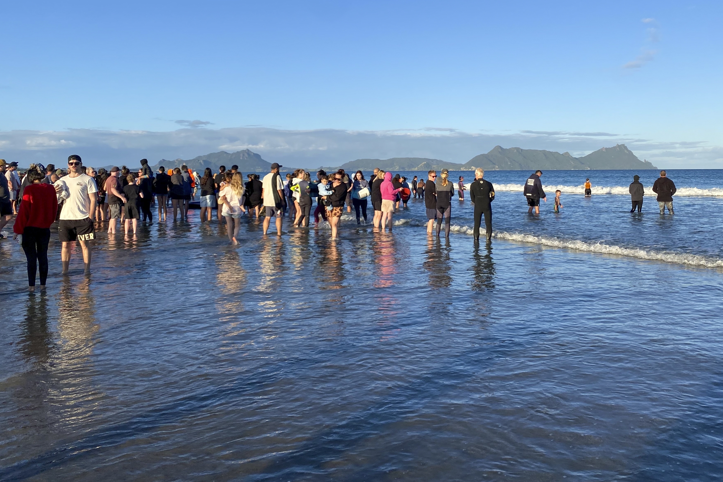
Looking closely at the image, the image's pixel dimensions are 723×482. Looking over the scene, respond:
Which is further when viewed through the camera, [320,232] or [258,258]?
[320,232]

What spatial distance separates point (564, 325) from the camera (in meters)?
7.01

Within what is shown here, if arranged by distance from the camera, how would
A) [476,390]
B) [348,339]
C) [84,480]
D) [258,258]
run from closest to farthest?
[84,480] < [476,390] < [348,339] < [258,258]

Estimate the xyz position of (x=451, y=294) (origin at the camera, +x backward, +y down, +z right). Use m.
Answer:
(-8.90, 0.84, 1.40)

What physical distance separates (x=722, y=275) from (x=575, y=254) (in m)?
3.43

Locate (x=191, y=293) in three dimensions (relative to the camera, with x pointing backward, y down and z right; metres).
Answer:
(-9.07, 0.84, -2.69)

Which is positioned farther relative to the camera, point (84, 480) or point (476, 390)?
point (476, 390)

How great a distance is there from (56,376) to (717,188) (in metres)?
74.5

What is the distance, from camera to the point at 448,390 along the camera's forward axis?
15.9ft

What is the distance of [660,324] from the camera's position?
278 inches

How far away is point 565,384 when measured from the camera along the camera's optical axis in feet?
16.2

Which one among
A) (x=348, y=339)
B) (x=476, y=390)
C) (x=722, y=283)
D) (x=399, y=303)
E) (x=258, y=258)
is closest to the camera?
(x=476, y=390)

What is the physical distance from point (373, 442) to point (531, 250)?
11.6 meters

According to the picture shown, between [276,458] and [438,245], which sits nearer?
[276,458]

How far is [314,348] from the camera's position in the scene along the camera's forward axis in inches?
241

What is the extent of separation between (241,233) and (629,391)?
49.1ft

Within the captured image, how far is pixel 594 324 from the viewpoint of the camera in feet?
23.2

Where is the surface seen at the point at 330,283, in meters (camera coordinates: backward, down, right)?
(-9.93, 0.74, -0.54)

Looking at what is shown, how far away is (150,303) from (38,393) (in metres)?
3.60

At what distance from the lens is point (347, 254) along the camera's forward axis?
13.8m

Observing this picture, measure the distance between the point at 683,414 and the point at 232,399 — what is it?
3524 mm

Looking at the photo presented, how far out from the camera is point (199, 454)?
3752 mm

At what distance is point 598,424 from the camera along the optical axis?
4.18 metres
